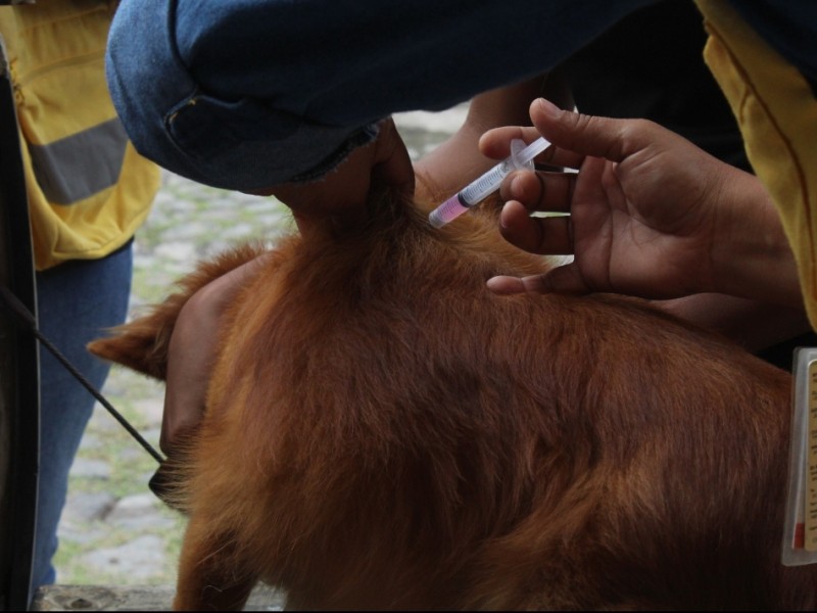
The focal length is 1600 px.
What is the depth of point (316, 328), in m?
0.83
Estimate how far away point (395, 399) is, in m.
0.80
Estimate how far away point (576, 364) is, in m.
0.80
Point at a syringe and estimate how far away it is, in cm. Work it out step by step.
Pixel: (487, 182)
Opposite edges: (431, 224), (545, 140)
Apparent size = sqrt((545 - 431)^2 + (224 - 140)^2) = 142 px
Actual size: about 8.0 cm
Depth = focal length * actual size / apparent size = 1600 * 8.0 / 142 = 90.1 cm
